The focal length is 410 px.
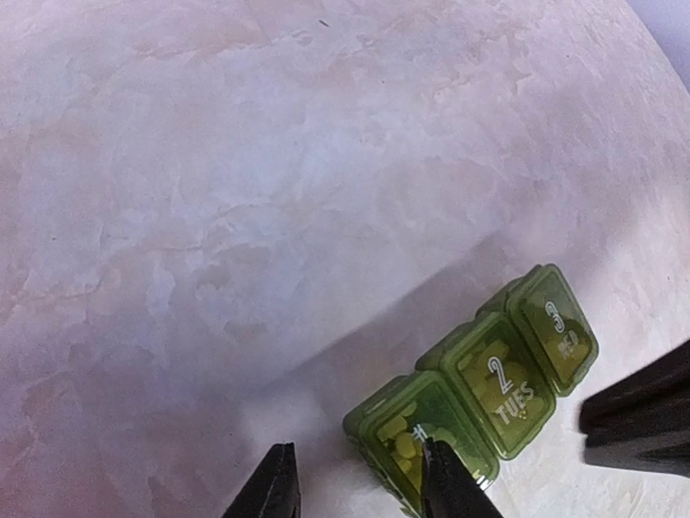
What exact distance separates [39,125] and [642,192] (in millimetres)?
303

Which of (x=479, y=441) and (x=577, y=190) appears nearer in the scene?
(x=479, y=441)

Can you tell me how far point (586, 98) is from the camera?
0.680 feet

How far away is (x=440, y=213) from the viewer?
146mm

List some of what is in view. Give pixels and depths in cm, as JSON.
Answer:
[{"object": "containers", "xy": [480, 383], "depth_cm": 10.6}]

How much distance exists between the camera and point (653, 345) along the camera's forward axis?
0.173 meters

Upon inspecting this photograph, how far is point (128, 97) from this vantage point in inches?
4.73

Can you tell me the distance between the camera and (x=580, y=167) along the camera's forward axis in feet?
0.605

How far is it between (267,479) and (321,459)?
0.039 meters

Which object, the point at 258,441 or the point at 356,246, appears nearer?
the point at 258,441

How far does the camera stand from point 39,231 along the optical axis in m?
0.101

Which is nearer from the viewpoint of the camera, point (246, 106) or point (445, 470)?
point (445, 470)

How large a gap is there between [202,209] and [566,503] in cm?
18.1

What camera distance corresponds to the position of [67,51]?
0.381 ft

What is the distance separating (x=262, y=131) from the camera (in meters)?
0.133

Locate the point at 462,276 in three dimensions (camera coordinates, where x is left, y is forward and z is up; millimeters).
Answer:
(-42, 143, -6)

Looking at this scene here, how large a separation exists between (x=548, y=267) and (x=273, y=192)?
0.310 feet

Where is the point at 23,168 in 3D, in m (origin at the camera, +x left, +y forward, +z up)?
(0.105, 0.103, 0.029)
